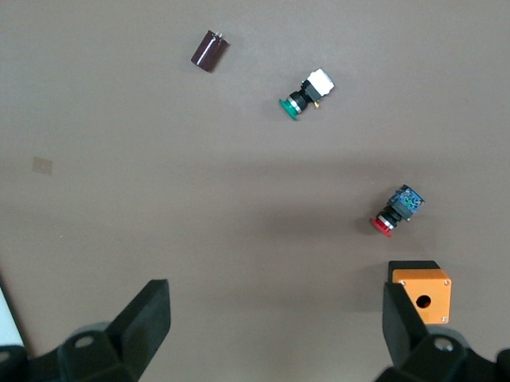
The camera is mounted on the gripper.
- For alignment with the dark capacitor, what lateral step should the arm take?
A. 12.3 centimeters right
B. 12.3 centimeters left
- B.
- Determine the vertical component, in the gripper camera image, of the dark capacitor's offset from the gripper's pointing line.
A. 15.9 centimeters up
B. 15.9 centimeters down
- A.
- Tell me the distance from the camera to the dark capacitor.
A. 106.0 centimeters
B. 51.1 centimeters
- B.
